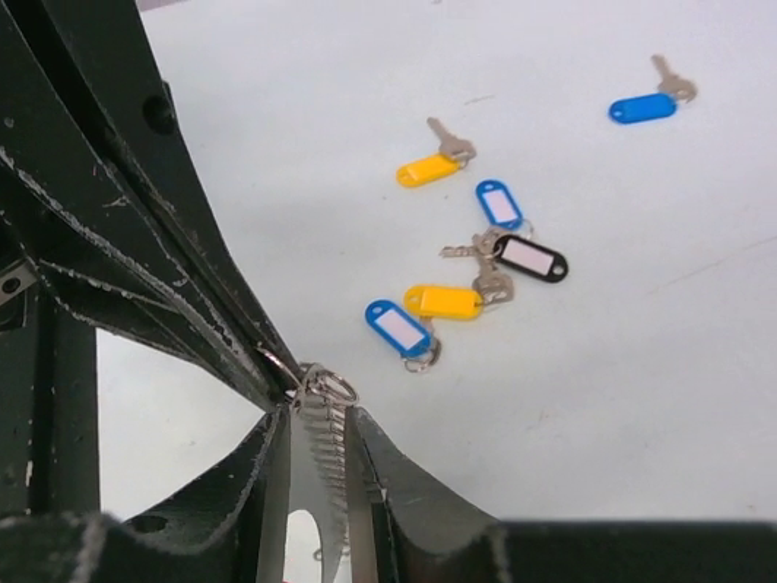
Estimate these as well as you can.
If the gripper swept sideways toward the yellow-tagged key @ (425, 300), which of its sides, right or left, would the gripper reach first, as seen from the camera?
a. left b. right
a. left
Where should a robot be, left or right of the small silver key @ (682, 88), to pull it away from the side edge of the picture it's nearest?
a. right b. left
b. left
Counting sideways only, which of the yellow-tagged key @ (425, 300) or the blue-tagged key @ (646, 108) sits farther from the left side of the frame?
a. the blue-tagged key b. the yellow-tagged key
a. the blue-tagged key
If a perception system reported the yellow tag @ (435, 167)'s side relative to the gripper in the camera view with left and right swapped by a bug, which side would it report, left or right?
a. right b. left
b. left
